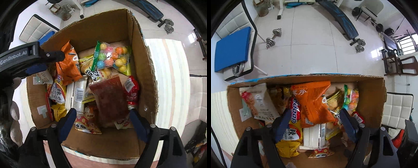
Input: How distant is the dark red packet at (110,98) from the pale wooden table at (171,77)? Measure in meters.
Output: 0.174 meters
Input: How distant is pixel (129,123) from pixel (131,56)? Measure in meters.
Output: 0.157 meters
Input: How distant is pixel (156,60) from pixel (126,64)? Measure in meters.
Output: 0.089 meters
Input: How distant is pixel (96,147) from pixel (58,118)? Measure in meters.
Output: 0.148 meters
